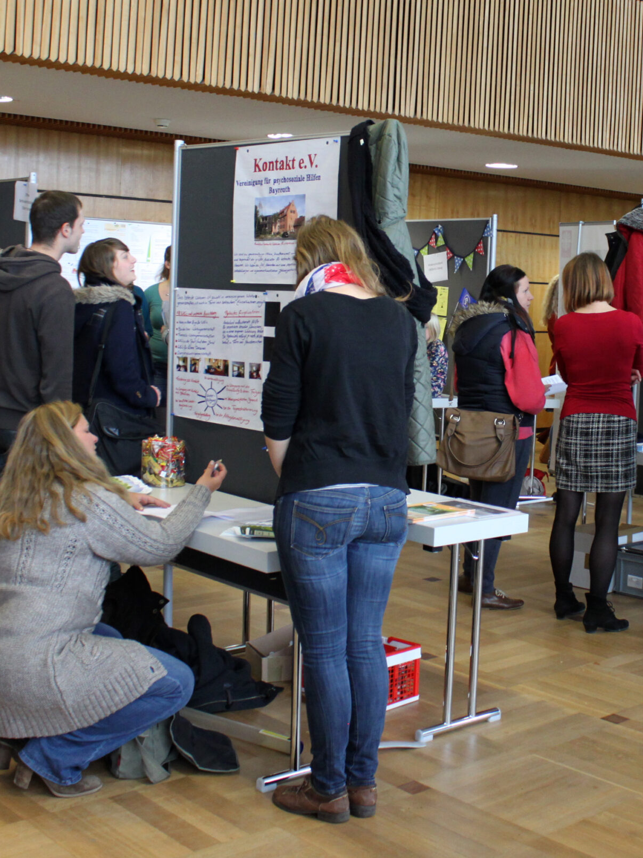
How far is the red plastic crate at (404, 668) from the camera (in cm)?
357.6
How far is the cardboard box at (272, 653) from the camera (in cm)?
375.4
